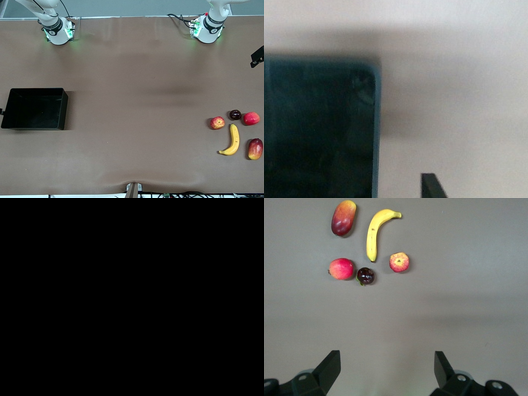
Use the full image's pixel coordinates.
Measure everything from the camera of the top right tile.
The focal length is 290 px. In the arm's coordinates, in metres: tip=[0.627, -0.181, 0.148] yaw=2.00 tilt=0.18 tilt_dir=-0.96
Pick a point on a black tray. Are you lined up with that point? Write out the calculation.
Black tray: pixel (309, 142)
Where the gripper would land: (375, 112)
Offset right in the image: about -0.075 m
Offset up in the image: about -0.038 m
Image right, in the arm's axes = (cos(yaw), sin(yaw)) = (cos(2.00), sin(2.00)) = (-0.416, 0.909)
Image up, in the arm's axes = (-sin(yaw), cos(yaw)) = (-0.909, -0.416)
Move = offset right * image right + offset up * image up = -0.075 * (-0.416, 0.909) + (-0.038) * (-0.909, -0.416) = (0.066, -0.052) m
Goal = tip + move = (0.627, -0.181) + (0.066, -0.052) = (0.693, -0.233) m
Distance to move = sqrt(0.066^2 + (-0.052)^2) = 0.084 m
Lined up (within 0.02 m)? 0.084 >= 0.02, so no
